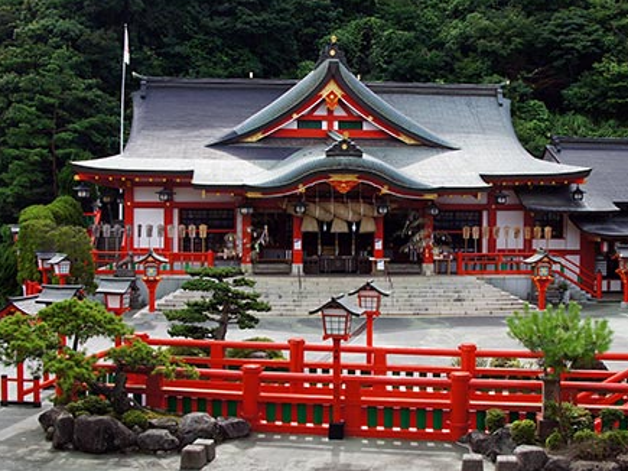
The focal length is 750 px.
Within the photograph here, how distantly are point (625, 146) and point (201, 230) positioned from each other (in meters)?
18.0

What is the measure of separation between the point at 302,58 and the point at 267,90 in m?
21.7

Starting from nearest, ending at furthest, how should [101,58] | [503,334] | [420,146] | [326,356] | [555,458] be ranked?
[555,458] < [326,356] < [503,334] < [420,146] < [101,58]

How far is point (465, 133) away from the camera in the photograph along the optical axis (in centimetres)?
3106

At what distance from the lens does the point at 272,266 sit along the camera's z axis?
2544 cm

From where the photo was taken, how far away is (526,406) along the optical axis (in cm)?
1053

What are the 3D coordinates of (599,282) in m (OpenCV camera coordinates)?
(9.82, 1.61, 25.53)

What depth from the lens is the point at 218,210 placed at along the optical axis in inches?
1068

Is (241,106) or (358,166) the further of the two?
(241,106)

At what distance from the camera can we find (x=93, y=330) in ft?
35.6

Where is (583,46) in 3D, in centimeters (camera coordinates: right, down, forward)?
(1619, -1130, 4465)

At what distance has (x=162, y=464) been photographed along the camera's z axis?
10044mm

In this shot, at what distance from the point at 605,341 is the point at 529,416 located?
1.64 m

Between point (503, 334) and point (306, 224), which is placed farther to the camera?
point (306, 224)

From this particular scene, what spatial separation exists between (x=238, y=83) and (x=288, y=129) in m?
5.15

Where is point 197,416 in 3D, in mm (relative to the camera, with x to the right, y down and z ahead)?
(-1689, 2623, 10956)

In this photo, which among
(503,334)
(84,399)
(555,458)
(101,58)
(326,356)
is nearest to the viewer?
(555,458)

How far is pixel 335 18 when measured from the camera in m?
53.8

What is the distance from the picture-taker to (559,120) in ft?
136

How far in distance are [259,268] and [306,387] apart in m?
13.6

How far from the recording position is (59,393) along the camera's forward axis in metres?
11.2

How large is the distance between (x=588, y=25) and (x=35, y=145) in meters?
32.5

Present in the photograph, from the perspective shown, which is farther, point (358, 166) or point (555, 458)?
point (358, 166)
